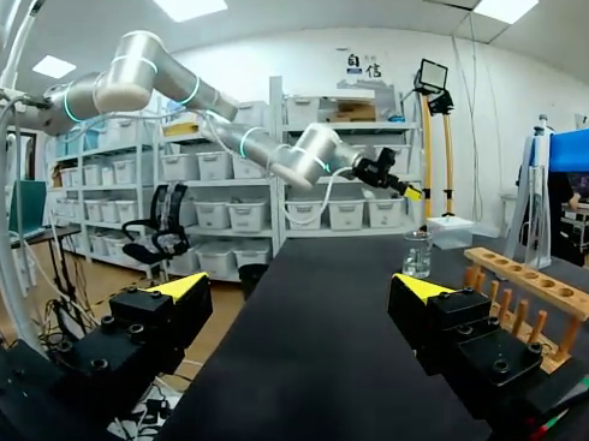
Compare the depth of pixel (130, 7) and pixel (305, 375); which is closer to the camera?
Options: pixel (305, 375) | pixel (130, 7)
=> pixel (305, 375)
Work out how far pixel (481, 71) is from the camera's viewpoint.
Options: 1.99 meters | 3.94 meters
=> 1.99 meters
Please verify whether the lens is less than 0.2 meters from pixel (323, 313).
Options: No | Yes
=> No
camera to pixel (125, 224) distance pls
Options: 1.79 meters | 3.45 meters
=> 1.79 meters
